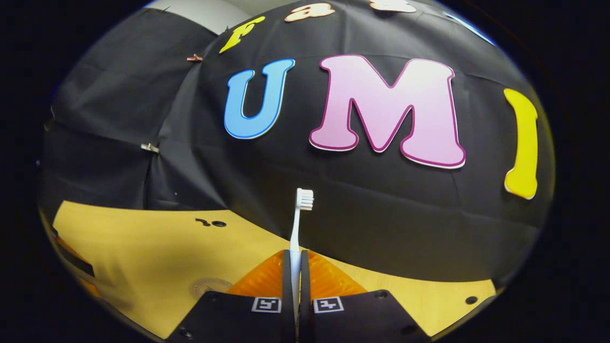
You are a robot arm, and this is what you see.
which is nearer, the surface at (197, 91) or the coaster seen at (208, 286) The coaster seen at (208, 286).
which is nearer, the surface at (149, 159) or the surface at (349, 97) The surface at (349, 97).
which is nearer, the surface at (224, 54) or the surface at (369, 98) The surface at (369, 98).
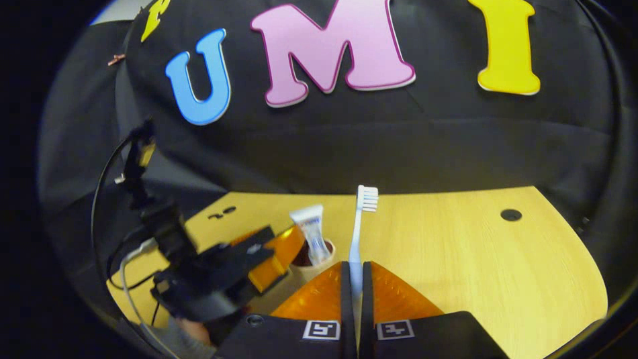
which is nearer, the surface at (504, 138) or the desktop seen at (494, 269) The desktop seen at (494, 269).
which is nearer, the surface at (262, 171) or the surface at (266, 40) The surface at (266, 40).
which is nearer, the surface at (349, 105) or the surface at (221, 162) The surface at (349, 105).
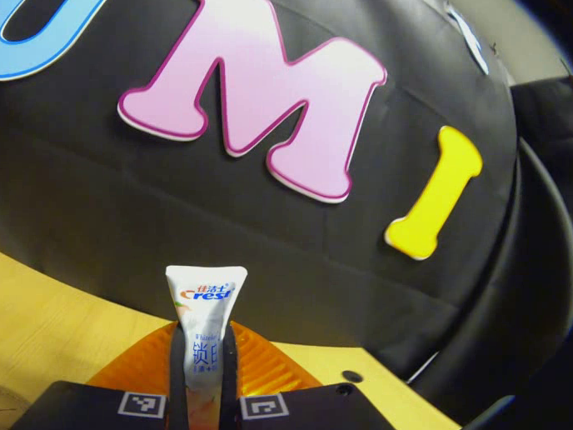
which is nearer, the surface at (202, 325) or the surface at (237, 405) The surface at (237, 405).
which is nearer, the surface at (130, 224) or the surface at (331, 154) The surface at (130, 224).
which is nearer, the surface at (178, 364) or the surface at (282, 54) The surface at (178, 364).
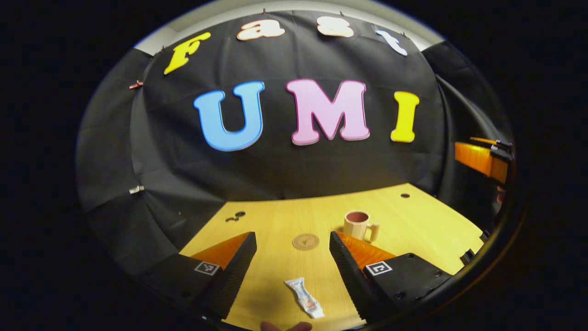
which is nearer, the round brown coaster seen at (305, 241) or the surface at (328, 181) The round brown coaster seen at (305, 241).
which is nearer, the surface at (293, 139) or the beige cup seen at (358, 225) The beige cup seen at (358, 225).
